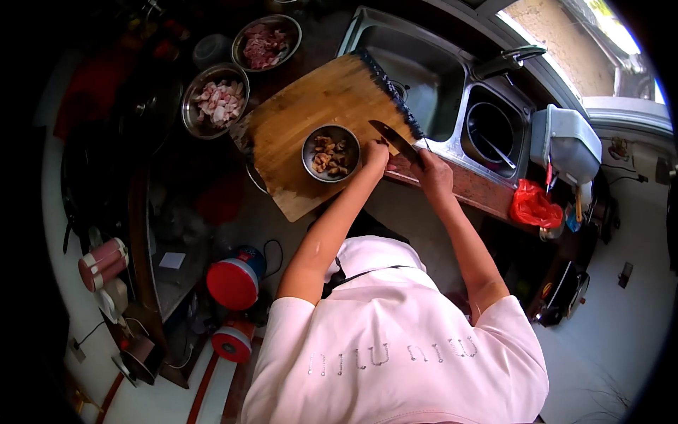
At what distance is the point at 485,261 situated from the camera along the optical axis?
1.219 ft

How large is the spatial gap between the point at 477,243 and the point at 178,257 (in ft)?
5.12

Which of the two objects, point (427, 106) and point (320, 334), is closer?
point (320, 334)

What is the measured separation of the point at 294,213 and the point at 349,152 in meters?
0.21

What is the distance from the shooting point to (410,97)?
0.72 metres

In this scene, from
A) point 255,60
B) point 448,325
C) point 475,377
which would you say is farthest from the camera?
point 255,60

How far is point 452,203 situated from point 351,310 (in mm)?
317

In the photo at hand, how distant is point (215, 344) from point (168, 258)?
2.241 ft

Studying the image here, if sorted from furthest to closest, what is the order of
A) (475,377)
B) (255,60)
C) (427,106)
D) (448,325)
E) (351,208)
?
1. (427,106)
2. (255,60)
3. (351,208)
4. (448,325)
5. (475,377)

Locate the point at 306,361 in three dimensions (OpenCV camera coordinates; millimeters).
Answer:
(-45, 140, 182)

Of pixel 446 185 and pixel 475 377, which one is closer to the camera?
pixel 475 377

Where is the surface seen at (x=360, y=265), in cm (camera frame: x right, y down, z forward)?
(1.6, 8.0, 39.6)

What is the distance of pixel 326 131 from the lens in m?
0.49

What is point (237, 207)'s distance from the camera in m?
1.22

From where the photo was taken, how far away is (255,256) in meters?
1.32

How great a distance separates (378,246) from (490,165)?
65.2 centimetres

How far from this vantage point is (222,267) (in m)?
1.05

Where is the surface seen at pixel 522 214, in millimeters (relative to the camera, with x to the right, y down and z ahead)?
(645, -26, 641)

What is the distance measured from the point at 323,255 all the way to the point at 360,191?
134 millimetres

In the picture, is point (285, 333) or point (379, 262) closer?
point (285, 333)

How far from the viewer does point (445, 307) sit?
0.25 metres

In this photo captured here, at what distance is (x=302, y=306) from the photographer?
0.852ft

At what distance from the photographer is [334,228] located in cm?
34.8
